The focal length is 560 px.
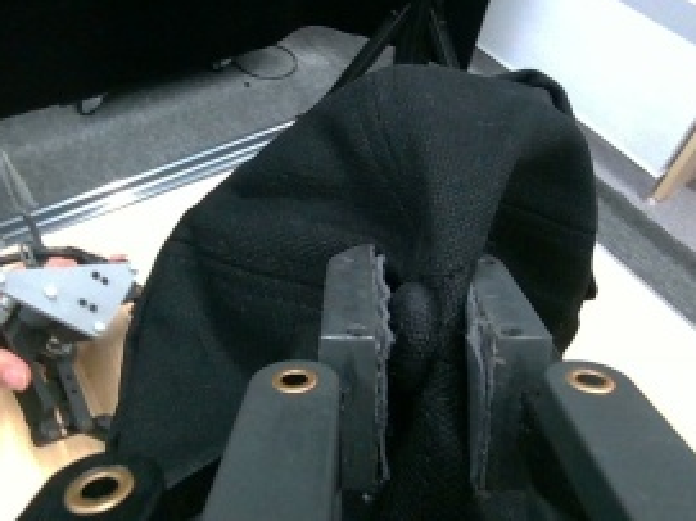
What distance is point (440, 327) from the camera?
0.091m

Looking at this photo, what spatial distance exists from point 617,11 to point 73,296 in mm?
1466

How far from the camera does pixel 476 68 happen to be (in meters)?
1.832

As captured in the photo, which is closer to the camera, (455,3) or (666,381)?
(666,381)

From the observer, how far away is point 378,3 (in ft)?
5.602

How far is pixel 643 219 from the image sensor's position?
57.92 inches

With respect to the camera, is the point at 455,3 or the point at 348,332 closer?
the point at 348,332

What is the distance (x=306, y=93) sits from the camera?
5.633ft

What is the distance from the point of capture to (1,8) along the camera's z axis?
1.199 m

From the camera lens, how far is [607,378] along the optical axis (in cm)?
6.9

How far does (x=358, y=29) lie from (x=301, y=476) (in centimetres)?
188.4

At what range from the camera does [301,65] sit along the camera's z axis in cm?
180.6

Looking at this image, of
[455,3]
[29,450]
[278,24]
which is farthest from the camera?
[278,24]

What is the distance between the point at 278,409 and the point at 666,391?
507 mm

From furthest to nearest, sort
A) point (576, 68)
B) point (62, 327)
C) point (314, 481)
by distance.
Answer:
point (576, 68) → point (62, 327) → point (314, 481)

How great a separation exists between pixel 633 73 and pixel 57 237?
4.611ft

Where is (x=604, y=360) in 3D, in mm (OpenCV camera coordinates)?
(228, 89, 489)

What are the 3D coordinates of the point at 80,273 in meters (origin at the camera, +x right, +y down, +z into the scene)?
(-0.167, 0.008, 0.353)

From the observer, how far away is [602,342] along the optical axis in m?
0.501

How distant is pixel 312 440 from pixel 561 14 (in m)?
1.699

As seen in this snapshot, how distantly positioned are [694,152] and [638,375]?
1175 millimetres

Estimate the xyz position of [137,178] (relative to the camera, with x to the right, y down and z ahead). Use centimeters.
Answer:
(-53.1, -20.8, 142.2)

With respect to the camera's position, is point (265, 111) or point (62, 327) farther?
point (265, 111)
